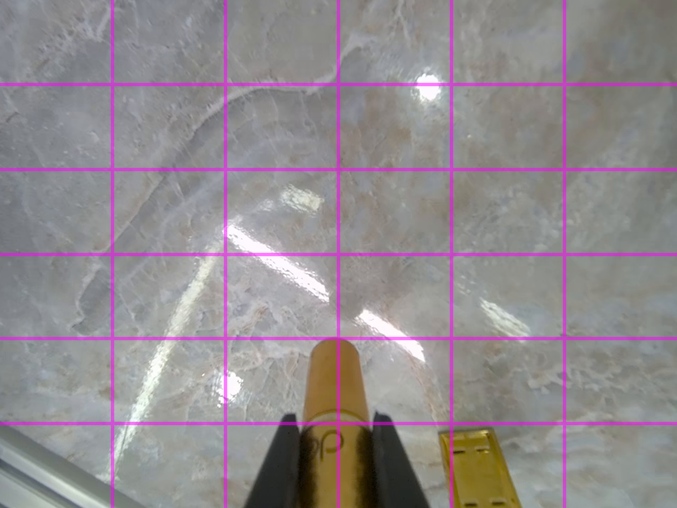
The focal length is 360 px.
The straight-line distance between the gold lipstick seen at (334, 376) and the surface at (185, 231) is 0.08 m.
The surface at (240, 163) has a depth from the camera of 0.13 m.
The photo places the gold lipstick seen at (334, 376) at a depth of 0.10 m.
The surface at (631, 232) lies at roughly 0.12 m from the camera.
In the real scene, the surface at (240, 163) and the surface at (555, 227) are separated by 0.12 m, point to point.
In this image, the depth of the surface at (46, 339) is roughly 0.17 m.
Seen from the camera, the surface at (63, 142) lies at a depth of 0.14 m.
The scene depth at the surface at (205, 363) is 0.16 m.
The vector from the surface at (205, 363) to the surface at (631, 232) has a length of 0.17 m.
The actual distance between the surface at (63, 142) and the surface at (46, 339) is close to 0.09 m.
